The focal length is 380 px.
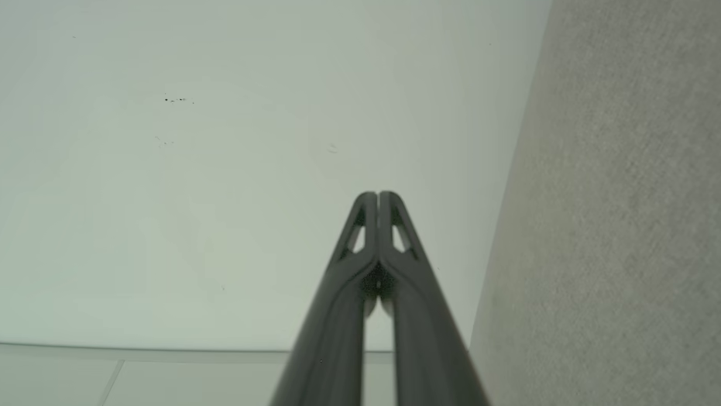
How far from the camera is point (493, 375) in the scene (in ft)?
1.521

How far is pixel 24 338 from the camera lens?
1059 millimetres

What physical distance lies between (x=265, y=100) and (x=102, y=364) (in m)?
0.848

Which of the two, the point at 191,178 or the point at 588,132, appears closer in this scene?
the point at 588,132

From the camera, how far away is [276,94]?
1.935ft

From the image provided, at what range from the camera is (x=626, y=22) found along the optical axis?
0.649 feet

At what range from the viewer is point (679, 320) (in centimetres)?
16.9

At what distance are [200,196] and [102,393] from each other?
555 mm

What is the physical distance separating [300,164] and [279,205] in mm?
110

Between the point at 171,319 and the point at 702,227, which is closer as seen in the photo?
the point at 702,227

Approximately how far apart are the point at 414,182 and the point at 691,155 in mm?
521

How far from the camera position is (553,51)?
0.294 metres

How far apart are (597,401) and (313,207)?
1.846 ft

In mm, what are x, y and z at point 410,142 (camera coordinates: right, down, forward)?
(85, -101, 625)

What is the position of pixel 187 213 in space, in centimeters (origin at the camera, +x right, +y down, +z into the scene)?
(-34.5, 2.0, 76.6)

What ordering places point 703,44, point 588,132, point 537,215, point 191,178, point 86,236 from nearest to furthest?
point 703,44
point 588,132
point 537,215
point 191,178
point 86,236

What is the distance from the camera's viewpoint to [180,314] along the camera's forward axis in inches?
38.46

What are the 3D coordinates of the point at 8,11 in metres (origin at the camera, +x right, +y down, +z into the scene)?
(-0.525, -0.285, 0.537)

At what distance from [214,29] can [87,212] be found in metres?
0.507

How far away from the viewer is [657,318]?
0.183m

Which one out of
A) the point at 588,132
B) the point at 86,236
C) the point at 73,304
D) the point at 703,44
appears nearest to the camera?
the point at 703,44

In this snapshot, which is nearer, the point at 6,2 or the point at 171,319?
the point at 6,2

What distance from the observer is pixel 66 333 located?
41.96 inches
